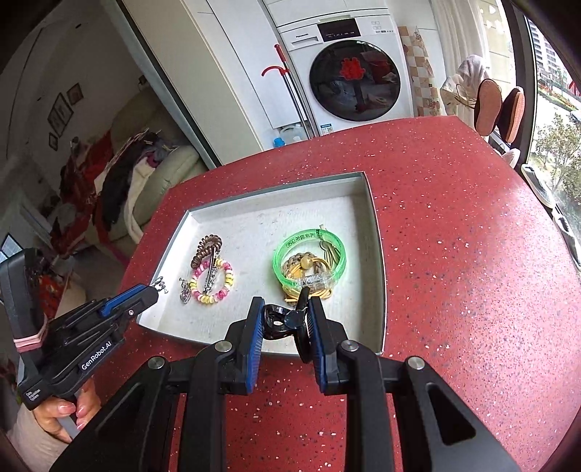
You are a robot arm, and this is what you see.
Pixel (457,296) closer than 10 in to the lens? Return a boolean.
True
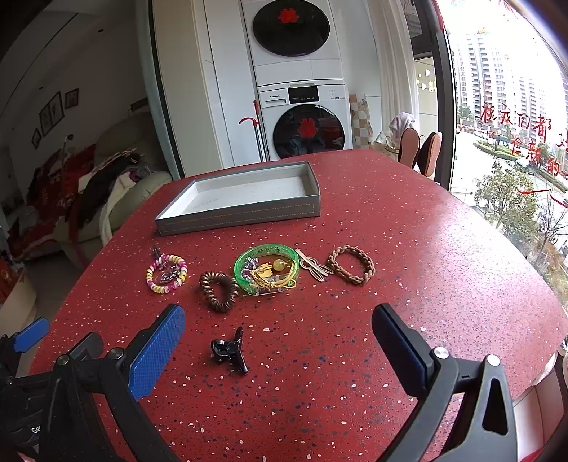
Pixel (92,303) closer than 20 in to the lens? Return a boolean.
True
